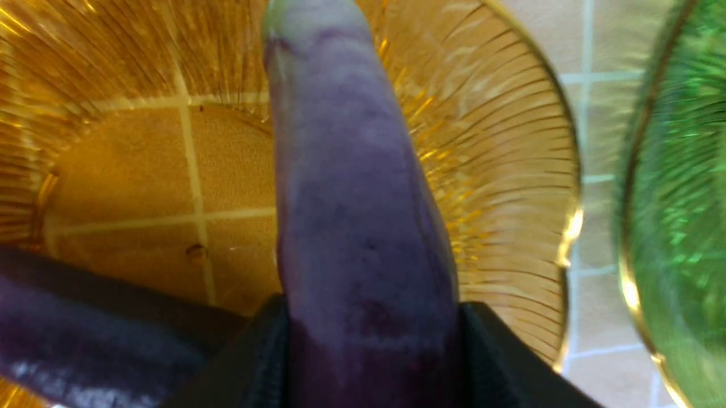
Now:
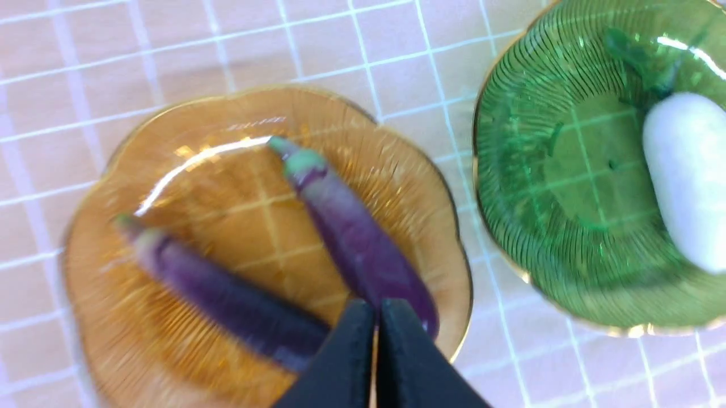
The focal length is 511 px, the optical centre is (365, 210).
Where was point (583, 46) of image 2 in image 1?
out of view
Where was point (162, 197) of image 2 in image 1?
out of view
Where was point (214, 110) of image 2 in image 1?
out of view
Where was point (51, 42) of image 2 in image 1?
out of view
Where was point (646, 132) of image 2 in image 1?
out of view
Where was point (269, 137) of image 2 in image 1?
out of view
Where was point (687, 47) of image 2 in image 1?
out of view
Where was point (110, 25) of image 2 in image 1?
out of view
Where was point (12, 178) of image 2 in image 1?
out of view
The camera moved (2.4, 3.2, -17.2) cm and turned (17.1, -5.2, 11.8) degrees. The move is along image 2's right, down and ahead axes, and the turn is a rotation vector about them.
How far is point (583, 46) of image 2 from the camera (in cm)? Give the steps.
Match in image 1: out of view, so can't triangulate
Estimated depth ~ 35.9 cm
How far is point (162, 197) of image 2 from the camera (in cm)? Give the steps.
Match in image 1: out of view, so can't triangulate
Estimated depth ~ 32.6 cm
